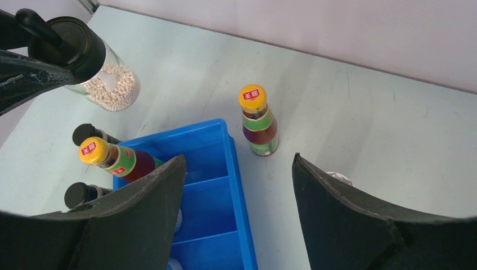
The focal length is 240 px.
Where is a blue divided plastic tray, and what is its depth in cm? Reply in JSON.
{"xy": [212, 244], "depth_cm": 40.4}
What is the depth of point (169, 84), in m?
0.536
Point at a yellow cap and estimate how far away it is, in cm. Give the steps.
Position in the image: (252, 97)
Edge pixels: (252, 84), (252, 113)
Span in the image = 113 − 84 = 29 px
Actual span ≈ 3.4 cm
Depth = focal length × actual span ÷ span in the image = 240 × 3.4 ÷ 29 = 28.1 cm
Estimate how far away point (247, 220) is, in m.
0.392
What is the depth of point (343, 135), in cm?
43.5
